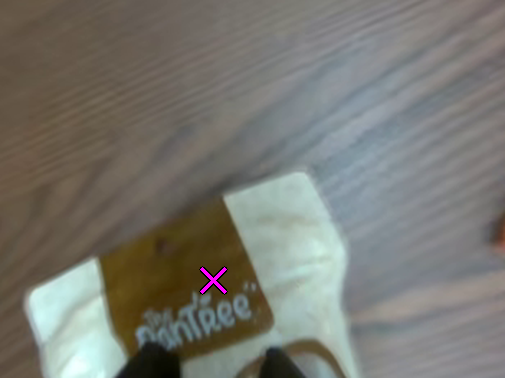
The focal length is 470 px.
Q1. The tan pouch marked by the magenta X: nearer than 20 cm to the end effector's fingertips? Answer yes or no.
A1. yes

